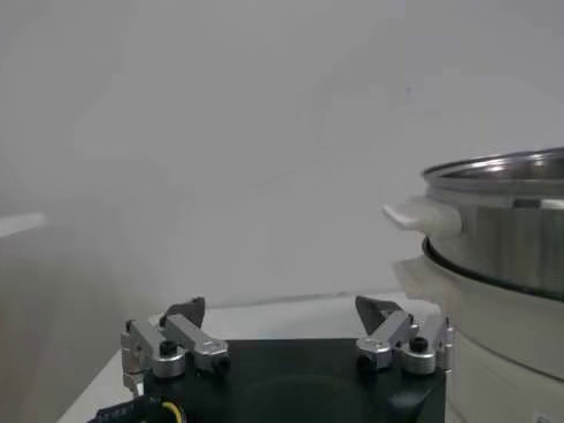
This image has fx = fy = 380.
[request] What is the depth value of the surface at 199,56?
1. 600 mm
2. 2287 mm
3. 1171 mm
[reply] 1
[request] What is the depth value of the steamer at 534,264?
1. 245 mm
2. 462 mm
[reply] 1
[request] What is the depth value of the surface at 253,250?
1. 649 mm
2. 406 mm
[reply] 1
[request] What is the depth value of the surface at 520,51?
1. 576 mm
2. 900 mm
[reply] 1
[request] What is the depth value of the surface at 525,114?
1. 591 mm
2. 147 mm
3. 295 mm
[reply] 1
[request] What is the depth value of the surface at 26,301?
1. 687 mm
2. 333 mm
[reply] 1
